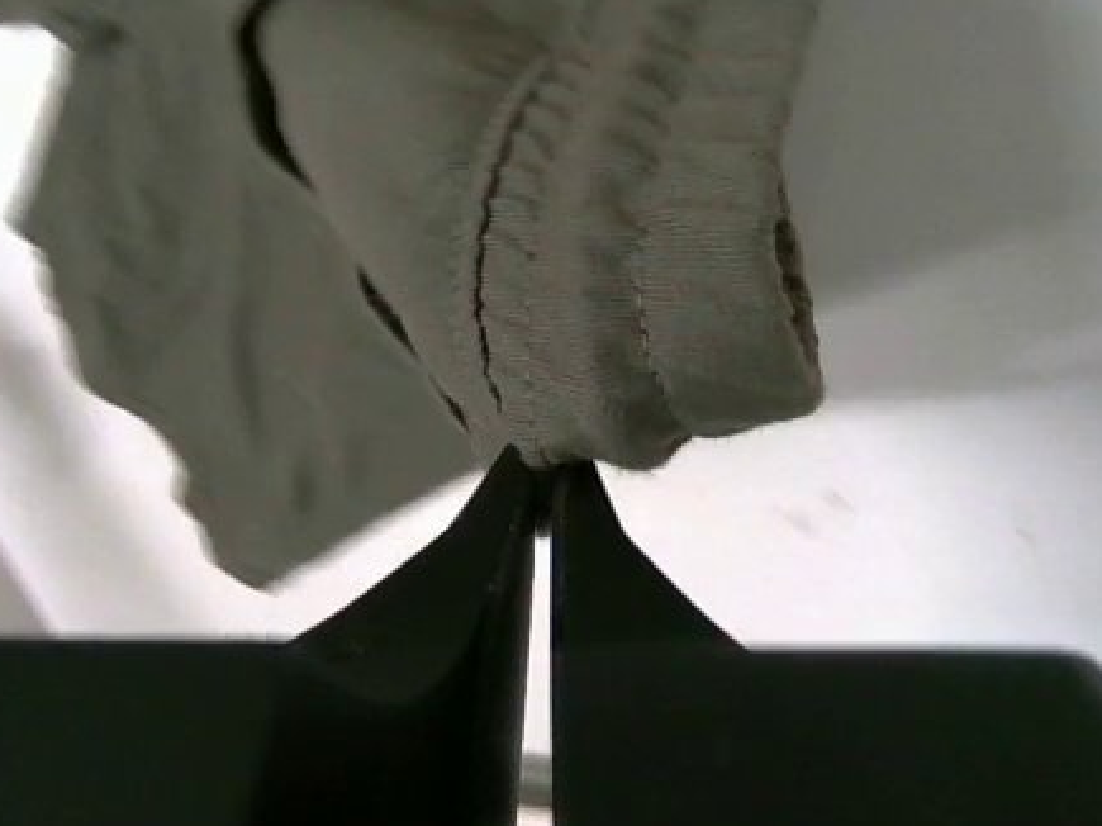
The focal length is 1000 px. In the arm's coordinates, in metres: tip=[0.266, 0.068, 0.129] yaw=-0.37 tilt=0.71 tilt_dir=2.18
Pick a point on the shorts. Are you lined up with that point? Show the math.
Shorts: pixel (591, 107)
Spot straight below the gripper: (864, 215)
Offset right in the picture ≈ -0.019 m
Offset up in the picture ≈ 0.042 m
Picture right, in the arm's axes = (cos(yaw), sin(yaw)) = (cos(-0.37), sin(-0.37)) = (0.932, -0.362)
Picture up, in the arm's axes = (-sin(yaw), cos(yaw)) = (0.362, 0.932)
Move = offset right * picture right + offset up * picture up = -0.019 * (0.932, -0.362) + 0.042 * (0.362, 0.932) = (-0.003, 0.046) m
New position = tip + move = (0.266, 0.068) + (-0.003, 0.046) = (0.263, 0.114) m
Length of the move = sqrt((-0.003)^2 + 0.046^2) = 0.046 m
Lined up (within 0.02 m)? 0.046 >= 0.02, so no
